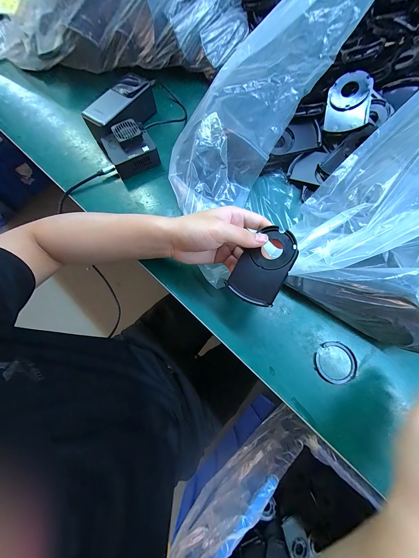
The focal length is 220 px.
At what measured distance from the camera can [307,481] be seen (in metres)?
0.585

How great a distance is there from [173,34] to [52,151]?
1.010 feet

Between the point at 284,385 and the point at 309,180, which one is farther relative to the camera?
the point at 309,180

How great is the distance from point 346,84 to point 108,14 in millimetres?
411

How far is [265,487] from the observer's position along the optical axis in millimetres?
469

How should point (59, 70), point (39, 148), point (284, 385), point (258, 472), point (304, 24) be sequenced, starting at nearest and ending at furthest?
point (284, 385), point (304, 24), point (39, 148), point (59, 70), point (258, 472)

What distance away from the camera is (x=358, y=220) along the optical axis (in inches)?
10.39

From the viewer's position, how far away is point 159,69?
450 mm

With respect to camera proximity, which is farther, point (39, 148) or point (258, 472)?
point (258, 472)

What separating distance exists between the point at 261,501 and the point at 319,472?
0.230 meters

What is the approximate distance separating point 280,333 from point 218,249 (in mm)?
140

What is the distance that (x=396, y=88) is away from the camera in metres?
0.328

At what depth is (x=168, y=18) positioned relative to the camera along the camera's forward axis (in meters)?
0.385

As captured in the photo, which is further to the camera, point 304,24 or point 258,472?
point 258,472

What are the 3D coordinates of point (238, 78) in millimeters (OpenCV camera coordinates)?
(45, -309, 337)

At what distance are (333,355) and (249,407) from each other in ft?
2.752

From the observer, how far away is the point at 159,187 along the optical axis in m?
0.380

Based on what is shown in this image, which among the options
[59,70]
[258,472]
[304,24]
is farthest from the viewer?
[258,472]

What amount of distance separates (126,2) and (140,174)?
0.912 ft

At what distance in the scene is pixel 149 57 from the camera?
1.391 ft

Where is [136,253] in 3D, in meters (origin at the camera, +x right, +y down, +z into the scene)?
(-0.096, -0.033, 0.288)

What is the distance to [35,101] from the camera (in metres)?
0.447

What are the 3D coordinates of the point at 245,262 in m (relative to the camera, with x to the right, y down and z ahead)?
(0.042, -0.020, 0.257)
